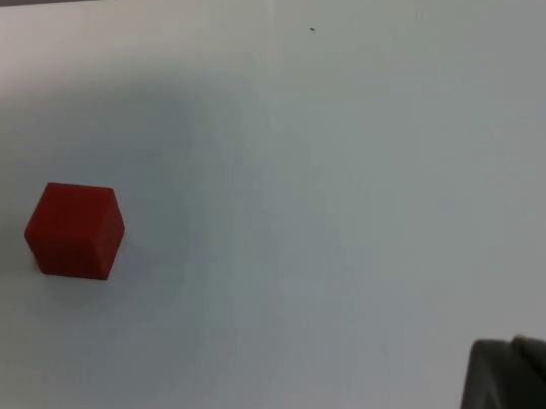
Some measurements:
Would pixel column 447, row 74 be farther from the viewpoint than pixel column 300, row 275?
Yes
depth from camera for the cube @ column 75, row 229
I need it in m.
0.421
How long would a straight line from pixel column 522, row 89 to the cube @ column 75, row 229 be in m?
0.428
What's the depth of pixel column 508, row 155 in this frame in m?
0.536
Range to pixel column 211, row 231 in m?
0.485
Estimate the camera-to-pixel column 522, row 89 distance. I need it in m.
0.595
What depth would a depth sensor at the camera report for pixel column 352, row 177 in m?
0.522
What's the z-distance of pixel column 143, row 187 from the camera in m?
0.518
